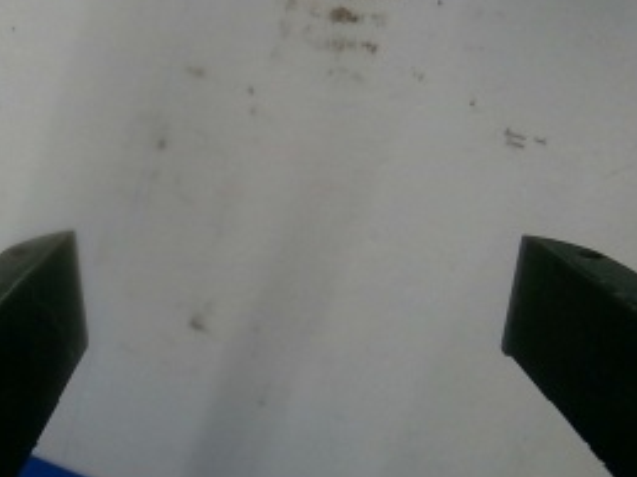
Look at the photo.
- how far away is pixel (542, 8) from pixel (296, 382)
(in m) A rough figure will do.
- I get 0.17 m.
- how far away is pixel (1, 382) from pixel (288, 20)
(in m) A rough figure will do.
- I get 0.18 m.
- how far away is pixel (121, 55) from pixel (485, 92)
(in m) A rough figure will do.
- I get 0.14 m.
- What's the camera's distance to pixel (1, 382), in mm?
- Depth: 69 mm.
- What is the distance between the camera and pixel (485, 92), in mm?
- Around 212 mm.
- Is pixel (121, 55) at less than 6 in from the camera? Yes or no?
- no
